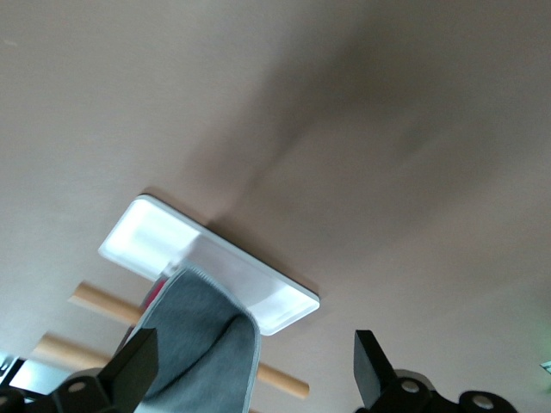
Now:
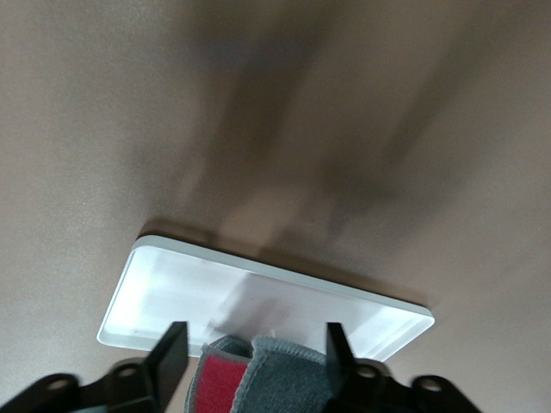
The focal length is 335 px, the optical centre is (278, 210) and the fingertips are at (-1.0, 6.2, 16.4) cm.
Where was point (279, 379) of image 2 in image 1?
[191, 288]
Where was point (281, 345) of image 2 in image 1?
[195, 269]
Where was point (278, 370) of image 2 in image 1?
[191, 282]
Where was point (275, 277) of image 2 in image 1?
[216, 242]
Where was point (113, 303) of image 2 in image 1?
[113, 231]
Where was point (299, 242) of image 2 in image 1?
[233, 223]
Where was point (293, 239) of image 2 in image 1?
[229, 221]
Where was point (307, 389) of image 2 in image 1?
[207, 301]
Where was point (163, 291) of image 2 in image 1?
[146, 232]
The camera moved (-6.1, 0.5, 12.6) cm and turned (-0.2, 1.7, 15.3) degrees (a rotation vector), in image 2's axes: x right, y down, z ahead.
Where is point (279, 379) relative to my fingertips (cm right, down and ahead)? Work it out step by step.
In image 1: (191, 288)
Lens distortion: small
Corrected for the turn = (191, 288) rotated by (0.2, -1.7, -15.3) degrees = (204, 309)
Disparity in x = 204 - 279 = -75 px
Pixels from centre = 204 - 278 = -74 px
Depth = (focal length · move right - pixels from centre · move ahead) / disparity = (335 · (-6.1) - (-74) · 12.6) / (-75) = (-2043.5 - (-932.4)) / (-75) = -1111.1 / (-75) = 14.8 cm
Right of the camera = (x - centre x) · depth / focal length = (279 - 278) · 14.8 / 335 = 0.0 cm
Down from the camera = (y - centre y) · depth / focal length = (379 - 210) · 14.8 / 335 = 7.5 cm
From the fingertips = (right, down, depth) - fingertips = (0.0, 7.5, 14.8) - (-1.0, 6.2, 16.4) = (1.0, 1.3, -1.6) cm
Between the fingers? maybe
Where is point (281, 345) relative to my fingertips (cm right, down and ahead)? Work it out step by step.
In image 1: (195, 269)
Lens distortion: small
Corrected for the turn = (195, 269) rotated by (0.2, -1.7, -15.3) degrees = (203, 289)
Disparity in x = 203 - 281 = -78 px
Pixels from centre = 203 - 278 = -75 px
Depth = (focal length · move right - pixels from centre · move ahead) / disparity = (335 · (-6.1) - (-75) · 12.6) / (-78) = (-2043.5 - (-945)) / (-78) = -1098.5 / (-78) = 14.1 cm
Right of the camera = (x - centre x) · depth / focal length = (281 - 278) · 14.1 / 335 = 0.1 cm
Down from the camera = (y - centre y) · depth / focal length = (345 - 210) · 14.1 / 335 = 5.7 cm
From the fingertips = (right, down, depth) - fingertips = (0.1, 5.7, 14.1) - (-1.0, 6.2, 16.4) = (1.1, -0.5, -2.3) cm
Between the fingers? yes
